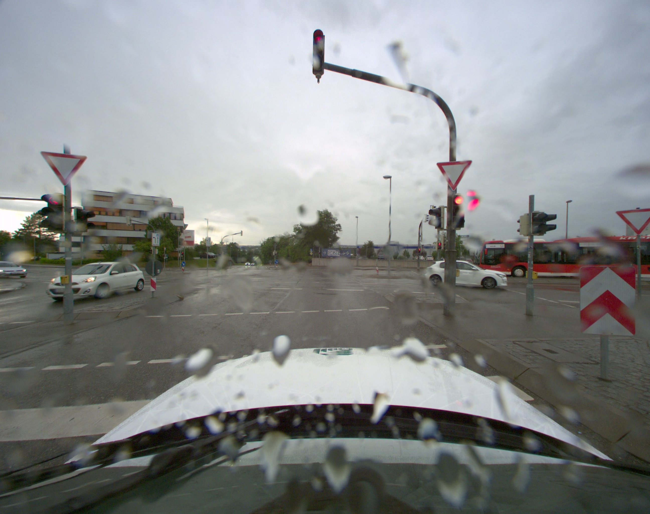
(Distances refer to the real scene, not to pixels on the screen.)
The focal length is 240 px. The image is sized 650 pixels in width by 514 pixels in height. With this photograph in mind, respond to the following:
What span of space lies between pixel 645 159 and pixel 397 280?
14.2 meters

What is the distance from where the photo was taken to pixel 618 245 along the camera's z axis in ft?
62.5

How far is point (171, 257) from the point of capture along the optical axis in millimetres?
56086

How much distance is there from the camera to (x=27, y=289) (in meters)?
13.4

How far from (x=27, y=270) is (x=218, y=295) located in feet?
84.4

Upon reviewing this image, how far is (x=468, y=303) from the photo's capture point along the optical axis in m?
7.58

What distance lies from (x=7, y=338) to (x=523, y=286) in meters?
9.03

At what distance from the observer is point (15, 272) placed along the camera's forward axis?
21128mm

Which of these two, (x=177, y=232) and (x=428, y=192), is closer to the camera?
(x=428, y=192)

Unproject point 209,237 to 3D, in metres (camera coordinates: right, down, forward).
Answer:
(-19.27, -2.80, 39.00)

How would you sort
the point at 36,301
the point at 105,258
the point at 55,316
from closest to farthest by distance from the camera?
the point at 55,316
the point at 36,301
the point at 105,258

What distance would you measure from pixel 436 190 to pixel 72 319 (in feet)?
31.6

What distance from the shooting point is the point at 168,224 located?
180 feet

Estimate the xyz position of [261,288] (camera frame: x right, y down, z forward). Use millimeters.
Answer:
(-3507, 1669, 12588)

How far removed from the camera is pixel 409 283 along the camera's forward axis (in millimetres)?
14456

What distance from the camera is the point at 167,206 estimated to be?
199 feet

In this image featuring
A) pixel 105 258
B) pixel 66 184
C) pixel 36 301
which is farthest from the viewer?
pixel 105 258

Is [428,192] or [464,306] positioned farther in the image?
[464,306]

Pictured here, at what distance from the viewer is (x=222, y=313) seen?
694 centimetres

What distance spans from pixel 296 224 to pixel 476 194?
54.2 metres

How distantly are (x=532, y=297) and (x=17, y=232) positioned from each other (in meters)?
123

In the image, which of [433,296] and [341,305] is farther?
[433,296]

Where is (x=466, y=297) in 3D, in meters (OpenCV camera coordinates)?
(4.92, 1.47, 8.74)
